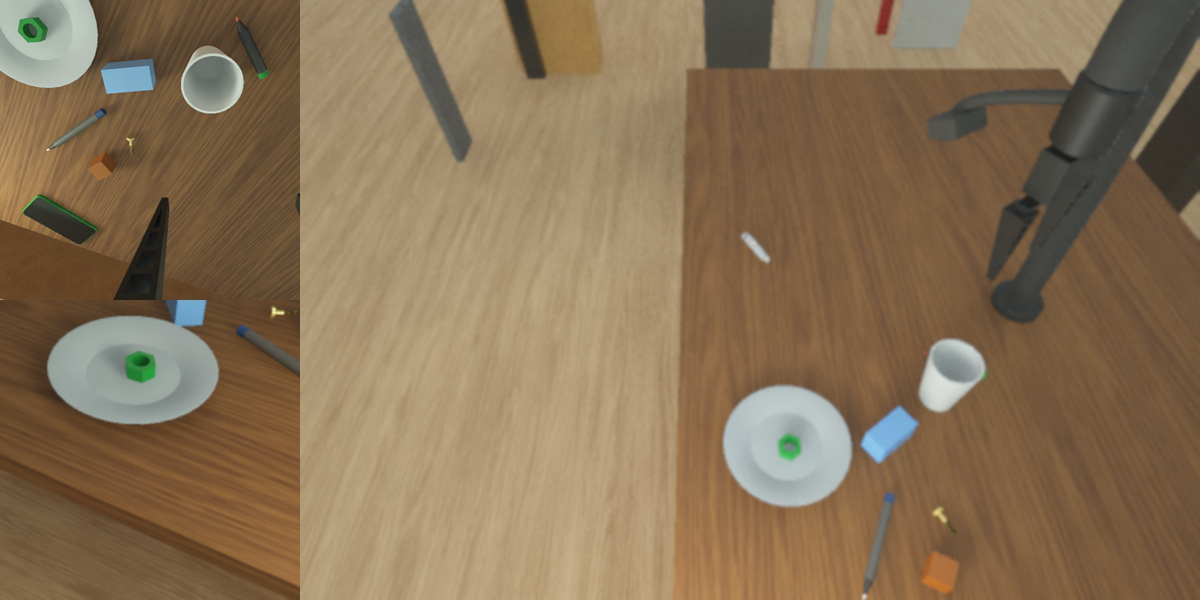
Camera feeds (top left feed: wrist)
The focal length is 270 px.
1. how do i move the hand so it points straight at the nut @ (27, 32), left/right and up/down
(Unit: millimetres)
left by 266 mm and up by 54 mm
2. Shift the hand to face the marker @ (252, 50): how much over and up or down? (Unit: millimetres)
right by 68 mm and up by 30 mm
3. What about the block @ (128, 76), within 500 mm of the jaw tips?
yes
4. how far in front of the tool tip is the marker @ (252, 50), along the approach
(Unit: millimetres)
around 296 mm
